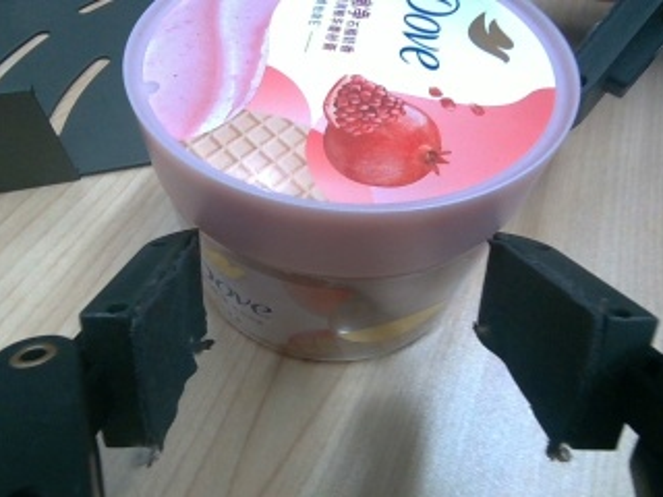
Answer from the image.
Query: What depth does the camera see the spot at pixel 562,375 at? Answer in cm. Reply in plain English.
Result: Estimated at 8 cm.
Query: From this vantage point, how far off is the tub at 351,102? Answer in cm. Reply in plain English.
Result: It's about 9 cm away.
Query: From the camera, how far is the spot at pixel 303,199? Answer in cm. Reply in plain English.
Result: Roughly 8 cm from the viewpoint.
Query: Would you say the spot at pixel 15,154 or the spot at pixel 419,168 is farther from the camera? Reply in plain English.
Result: That's the spot at pixel 15,154.
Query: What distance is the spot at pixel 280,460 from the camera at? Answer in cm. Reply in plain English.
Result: About 12 cm.
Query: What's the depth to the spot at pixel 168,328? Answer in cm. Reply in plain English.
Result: Looks like 7 cm.
